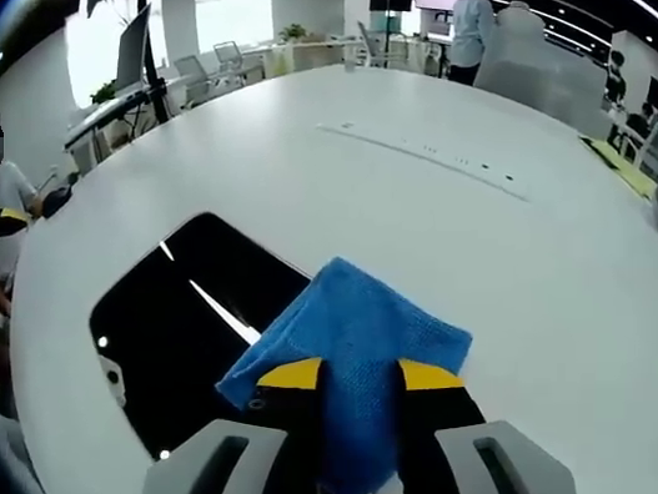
How much extra depth does the point at 190,159 have over the point at 549,210, in metres? Answer in JSON.
Answer:
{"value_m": 0.123}
Camera-wise, the point at 300,36 or the point at 251,39, which is closer? Answer in JSON.
Answer:
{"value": "point at 300,36"}
Which is farther out, the point at 212,179 or the point at 387,404? Answer in JSON.
Answer:
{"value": "point at 212,179"}
Tell me the distance from the camera to the point at 511,48. Use metres. Answer in JSON.
Answer:
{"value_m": 0.528}
Distance, the point at 190,159 to the point at 300,36, in metres? Answer in JSON.
Answer:
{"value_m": 4.205}
Taking depth into account, what's the distance between the point at 212,179 and the point at 251,39, in metres? Answer in JSON.
Answer:
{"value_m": 5.320}
So how far is the point at 511,48 from the point at 387,404, in metres? Answer in JSON.
Answer:
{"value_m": 1.033}
